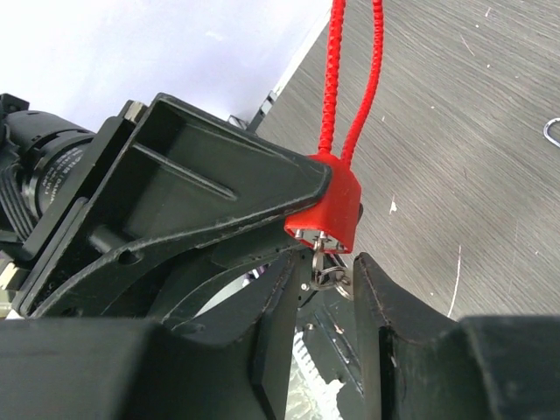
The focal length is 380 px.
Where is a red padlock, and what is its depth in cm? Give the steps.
Location: (326, 222)
Endpoints: (313, 248), (346, 165)
Size in the image = √((346 - 313)² + (248 - 165)²) = 89 px
Physical size ≈ 3.4 cm
Distance = focal length × physical size / size in the image = 380 × 3.4 / 89 = 14.5 cm
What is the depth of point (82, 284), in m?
0.14
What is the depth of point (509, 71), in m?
0.40
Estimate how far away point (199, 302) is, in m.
0.19
